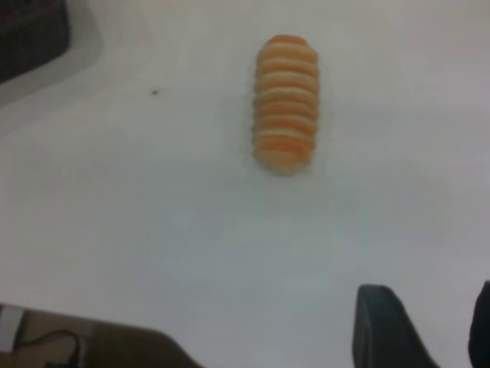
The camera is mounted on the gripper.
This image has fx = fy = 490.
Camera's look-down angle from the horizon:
64 deg
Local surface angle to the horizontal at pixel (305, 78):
27 deg
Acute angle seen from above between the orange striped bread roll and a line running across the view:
87 deg
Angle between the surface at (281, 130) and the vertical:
88 deg
